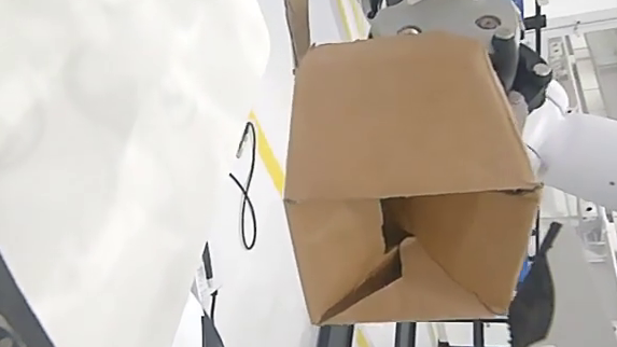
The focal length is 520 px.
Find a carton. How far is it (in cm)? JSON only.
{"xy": [407, 132], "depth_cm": 18.3}
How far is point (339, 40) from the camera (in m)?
3.202
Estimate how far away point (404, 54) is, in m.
0.215
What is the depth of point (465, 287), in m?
0.214
